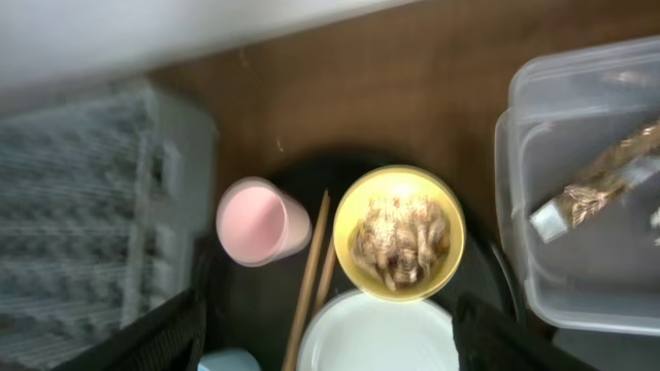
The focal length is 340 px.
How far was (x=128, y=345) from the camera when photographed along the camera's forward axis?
6.2cm

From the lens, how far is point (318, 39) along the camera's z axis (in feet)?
1.44

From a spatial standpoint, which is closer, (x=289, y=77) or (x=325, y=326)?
(x=325, y=326)

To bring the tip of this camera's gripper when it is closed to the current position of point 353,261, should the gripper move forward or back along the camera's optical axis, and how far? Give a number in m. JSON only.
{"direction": "forward", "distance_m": 0.250}

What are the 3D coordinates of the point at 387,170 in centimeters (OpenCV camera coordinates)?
(6.0, -1.4, 33.6)

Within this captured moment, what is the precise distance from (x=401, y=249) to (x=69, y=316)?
0.48 meters

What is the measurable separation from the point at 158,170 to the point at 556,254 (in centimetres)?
41.6

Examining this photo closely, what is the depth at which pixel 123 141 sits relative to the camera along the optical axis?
46.4 centimetres

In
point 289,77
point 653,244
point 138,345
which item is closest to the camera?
point 138,345

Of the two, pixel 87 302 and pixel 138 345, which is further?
pixel 87 302

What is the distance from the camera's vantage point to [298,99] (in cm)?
43.5

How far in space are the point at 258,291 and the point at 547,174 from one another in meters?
0.34

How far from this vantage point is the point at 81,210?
48.8 cm

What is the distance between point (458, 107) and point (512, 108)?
0.380 ft

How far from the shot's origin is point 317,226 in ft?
1.28

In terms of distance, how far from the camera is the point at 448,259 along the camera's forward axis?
310 millimetres

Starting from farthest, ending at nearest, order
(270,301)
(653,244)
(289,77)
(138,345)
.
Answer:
(289,77), (270,301), (653,244), (138,345)

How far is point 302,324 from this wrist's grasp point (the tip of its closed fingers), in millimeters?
310

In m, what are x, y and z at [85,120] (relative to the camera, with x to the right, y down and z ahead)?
(-0.351, -0.094, 0.480)

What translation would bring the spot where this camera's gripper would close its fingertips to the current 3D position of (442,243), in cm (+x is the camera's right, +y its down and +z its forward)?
(11.2, 2.2, 22.9)

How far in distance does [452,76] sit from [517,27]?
81 millimetres

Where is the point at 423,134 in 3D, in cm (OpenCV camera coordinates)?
(10.6, -5.5, 36.9)

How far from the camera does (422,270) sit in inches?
12.59

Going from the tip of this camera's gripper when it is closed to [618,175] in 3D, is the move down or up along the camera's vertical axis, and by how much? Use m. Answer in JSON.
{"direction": "up", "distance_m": 0.042}

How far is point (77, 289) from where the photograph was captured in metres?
0.48

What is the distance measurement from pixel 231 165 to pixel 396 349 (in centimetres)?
30.2
